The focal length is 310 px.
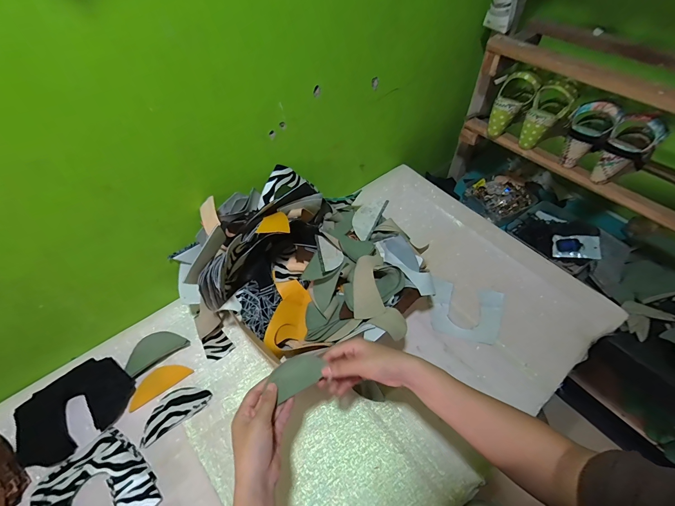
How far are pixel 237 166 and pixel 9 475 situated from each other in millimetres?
602

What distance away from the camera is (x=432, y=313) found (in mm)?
639

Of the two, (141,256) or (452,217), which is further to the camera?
(452,217)

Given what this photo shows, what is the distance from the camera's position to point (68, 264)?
478 millimetres

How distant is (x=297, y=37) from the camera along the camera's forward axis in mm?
497

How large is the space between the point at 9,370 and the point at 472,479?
0.783 m

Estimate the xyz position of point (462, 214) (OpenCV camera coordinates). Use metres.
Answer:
(0.303, -0.094, 0.763)

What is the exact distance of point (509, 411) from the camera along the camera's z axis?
0.374 metres

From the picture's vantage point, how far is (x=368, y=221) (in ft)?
2.119

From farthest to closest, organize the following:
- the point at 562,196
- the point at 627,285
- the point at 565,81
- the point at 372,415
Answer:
the point at 562,196
the point at 627,285
the point at 565,81
the point at 372,415

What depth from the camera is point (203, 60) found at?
17.10 inches

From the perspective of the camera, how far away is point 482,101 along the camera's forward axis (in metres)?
0.858

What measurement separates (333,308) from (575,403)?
1088mm

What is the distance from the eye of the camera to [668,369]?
2.156 feet

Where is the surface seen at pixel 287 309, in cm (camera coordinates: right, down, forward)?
(-9.0, 10.3, 56.4)

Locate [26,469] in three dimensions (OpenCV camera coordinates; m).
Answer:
(-0.489, 0.342, 0.493)

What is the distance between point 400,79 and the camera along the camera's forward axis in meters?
0.705

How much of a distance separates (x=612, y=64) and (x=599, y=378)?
2.796 feet

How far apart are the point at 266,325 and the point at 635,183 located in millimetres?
933

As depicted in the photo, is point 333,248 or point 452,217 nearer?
point 333,248

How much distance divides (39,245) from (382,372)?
1.652ft

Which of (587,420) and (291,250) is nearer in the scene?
(291,250)

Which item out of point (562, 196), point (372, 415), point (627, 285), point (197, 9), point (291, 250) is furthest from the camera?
point (562, 196)
